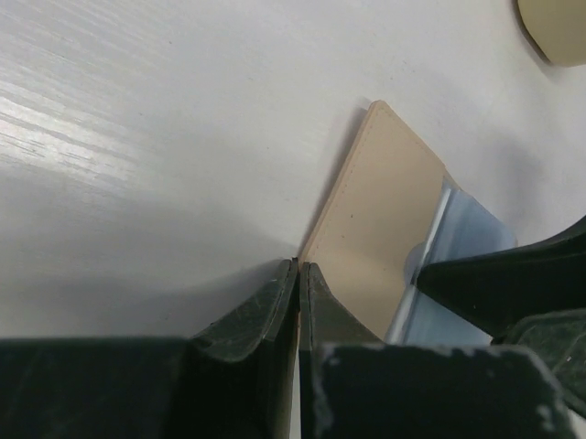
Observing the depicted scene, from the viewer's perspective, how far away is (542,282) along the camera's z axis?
18.2 cm

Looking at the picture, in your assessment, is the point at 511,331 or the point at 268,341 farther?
the point at 511,331

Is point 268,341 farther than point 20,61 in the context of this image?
No

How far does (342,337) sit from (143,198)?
3.01 inches

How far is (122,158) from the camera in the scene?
11.9 cm

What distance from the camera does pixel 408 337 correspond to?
19.1 cm

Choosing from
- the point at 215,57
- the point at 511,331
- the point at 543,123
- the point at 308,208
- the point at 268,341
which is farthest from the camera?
the point at 543,123

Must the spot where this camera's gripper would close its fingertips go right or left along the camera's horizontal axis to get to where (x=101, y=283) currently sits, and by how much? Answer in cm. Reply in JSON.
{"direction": "left", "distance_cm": 5.9}

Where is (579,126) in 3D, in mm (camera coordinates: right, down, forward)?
(234, -76, 310)

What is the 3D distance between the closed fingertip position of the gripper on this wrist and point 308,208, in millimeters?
25

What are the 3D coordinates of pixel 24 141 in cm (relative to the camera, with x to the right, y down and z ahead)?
(-6.9, -2.0, 10.5)

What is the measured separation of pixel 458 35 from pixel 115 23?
0.172 meters

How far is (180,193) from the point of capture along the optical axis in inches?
5.08

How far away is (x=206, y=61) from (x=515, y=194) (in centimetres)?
21.6

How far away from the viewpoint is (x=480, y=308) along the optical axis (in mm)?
187

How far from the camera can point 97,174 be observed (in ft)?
0.378

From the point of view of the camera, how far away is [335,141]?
0.164 meters

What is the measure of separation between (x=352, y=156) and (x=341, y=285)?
0.054 meters

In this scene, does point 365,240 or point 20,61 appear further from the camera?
point 365,240

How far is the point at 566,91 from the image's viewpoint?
292mm

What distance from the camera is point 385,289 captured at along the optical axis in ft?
0.592

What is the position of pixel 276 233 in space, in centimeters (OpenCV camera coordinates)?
(-0.6, 0.5, 15.0)

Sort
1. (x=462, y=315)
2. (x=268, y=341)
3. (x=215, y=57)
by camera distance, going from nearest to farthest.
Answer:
(x=268, y=341) < (x=215, y=57) < (x=462, y=315)

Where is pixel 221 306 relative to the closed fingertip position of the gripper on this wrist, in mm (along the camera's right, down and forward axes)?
(-28, 12, -10)

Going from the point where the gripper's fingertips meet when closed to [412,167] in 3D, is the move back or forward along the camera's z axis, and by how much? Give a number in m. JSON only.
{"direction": "forward", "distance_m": 0.037}

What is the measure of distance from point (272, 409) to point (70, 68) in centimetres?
10.1

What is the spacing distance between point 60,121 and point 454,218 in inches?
7.11
